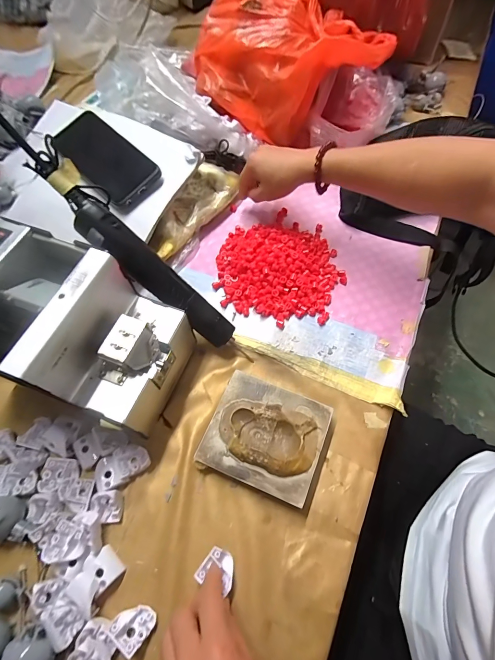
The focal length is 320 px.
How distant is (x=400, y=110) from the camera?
602 millimetres

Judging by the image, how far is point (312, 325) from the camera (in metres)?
0.406

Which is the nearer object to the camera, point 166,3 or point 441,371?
point 166,3

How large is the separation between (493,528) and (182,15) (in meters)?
1.287

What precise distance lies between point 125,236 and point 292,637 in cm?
40.9

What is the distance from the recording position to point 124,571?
290mm

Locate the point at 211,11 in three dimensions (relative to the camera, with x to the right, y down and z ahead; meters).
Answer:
(-0.056, -0.507, 0.530)

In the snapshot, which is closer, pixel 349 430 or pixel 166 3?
pixel 349 430

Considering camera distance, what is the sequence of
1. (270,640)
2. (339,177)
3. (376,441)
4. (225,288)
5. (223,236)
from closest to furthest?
(270,640), (376,441), (339,177), (225,288), (223,236)

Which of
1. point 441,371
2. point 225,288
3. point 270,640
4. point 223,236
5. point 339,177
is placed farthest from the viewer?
point 441,371

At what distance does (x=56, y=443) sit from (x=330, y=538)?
0.295m

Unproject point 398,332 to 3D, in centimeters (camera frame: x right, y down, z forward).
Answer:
(19.3, 0.4, 39.8)

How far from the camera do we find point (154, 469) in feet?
1.098

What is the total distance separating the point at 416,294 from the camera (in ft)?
1.384

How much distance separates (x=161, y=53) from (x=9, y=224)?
2.273 ft

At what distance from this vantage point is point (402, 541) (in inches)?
13.85

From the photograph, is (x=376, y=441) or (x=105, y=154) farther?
(x=105, y=154)

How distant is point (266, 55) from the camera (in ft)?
1.590

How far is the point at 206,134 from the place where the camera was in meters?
0.500

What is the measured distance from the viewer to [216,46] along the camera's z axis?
501 mm

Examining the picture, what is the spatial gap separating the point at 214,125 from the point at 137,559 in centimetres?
56.1

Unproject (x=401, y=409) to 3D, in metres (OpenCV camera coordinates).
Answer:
(0.173, 0.090, 0.347)

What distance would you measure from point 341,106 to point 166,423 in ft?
2.054
